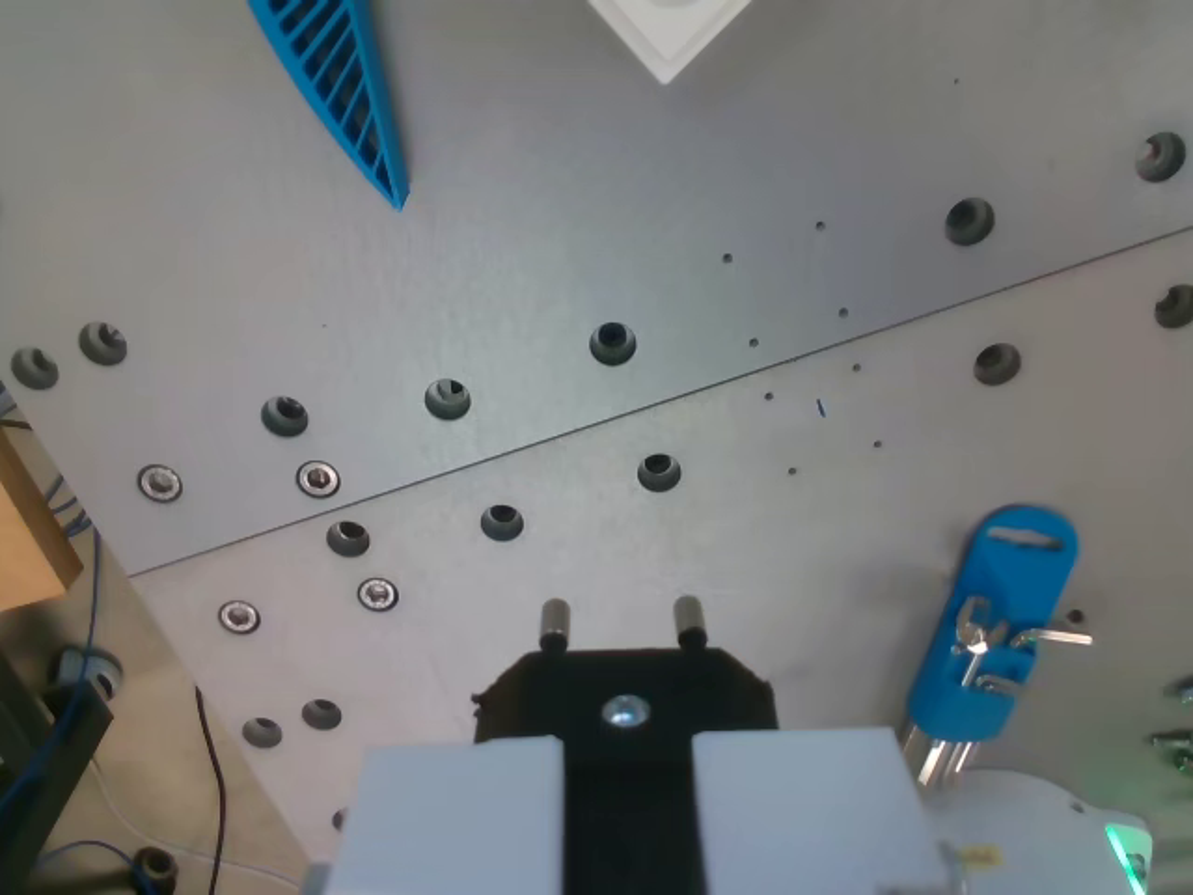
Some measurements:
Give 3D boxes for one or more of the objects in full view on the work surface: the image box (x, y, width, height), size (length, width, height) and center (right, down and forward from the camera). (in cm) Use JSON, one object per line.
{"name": "blue hex key holder", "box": [910, 505, 169, 237], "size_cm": [10.9, 4.6, 2.3], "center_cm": [17.2, 7.8, 49.5]}

